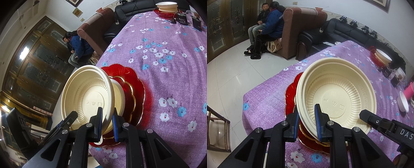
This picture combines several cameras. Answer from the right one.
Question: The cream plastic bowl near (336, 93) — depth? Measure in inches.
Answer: Around 6 inches.

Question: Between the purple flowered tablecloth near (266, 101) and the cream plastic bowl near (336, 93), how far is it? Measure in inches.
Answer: Around 6 inches.

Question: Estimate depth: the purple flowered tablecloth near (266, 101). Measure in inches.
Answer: Around 7 inches.

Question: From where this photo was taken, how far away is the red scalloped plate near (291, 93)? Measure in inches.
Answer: Around 6 inches.

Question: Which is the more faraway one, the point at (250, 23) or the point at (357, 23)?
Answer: The point at (250, 23).

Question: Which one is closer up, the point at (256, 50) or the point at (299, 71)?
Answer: The point at (299, 71).

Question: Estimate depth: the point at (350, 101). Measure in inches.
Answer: Around 6 inches.

